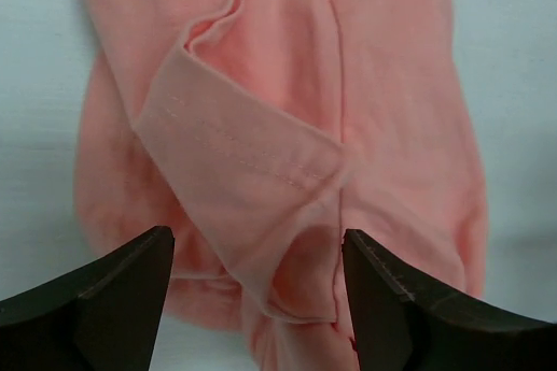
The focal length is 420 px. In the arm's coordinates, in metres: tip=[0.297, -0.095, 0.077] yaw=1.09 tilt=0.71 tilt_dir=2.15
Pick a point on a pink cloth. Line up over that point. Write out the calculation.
Pink cloth: pixel (311, 25)
Where the gripper would land: (234, 215)
Offset right in the picture: about 0.045 m
Offset up in the picture: about 0.075 m
Picture right, in the arm's axes = (cos(yaw), sin(yaw)) = (cos(1.09), sin(1.09)) = (0.462, 0.887)
Picture up, in the arm's axes = (-sin(yaw), cos(yaw)) = (-0.887, 0.462)
Move = offset right * picture right + offset up * picture up = 0.045 * (0.462, 0.887) + 0.075 * (-0.887, 0.462) = (-0.046, 0.075) m
Target = tip + move = (0.297, -0.095) + (-0.046, 0.075) = (0.251, -0.020) m
Distance to move = sqrt((-0.046)^2 + 0.075^2) = 0.088 m
Lined up before the move (within 0.02 m)? 0.088 >= 0.02, so no
